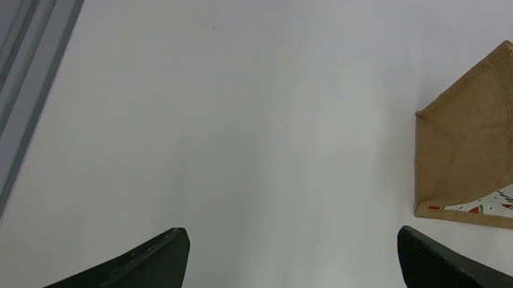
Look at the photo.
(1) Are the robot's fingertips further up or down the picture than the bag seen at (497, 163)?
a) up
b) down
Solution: b
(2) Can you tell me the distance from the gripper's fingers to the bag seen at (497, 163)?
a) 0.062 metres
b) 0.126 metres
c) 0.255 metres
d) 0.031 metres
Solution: c
